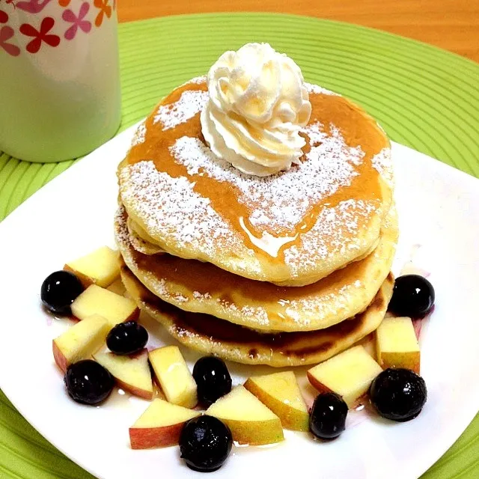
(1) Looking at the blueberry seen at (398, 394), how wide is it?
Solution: 1.8 cm
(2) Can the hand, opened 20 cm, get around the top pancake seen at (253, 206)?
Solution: Yes
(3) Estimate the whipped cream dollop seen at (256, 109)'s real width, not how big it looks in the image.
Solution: 3.7 cm
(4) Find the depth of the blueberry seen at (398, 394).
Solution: 27.8 cm
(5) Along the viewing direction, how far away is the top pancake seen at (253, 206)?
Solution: 29.6 cm
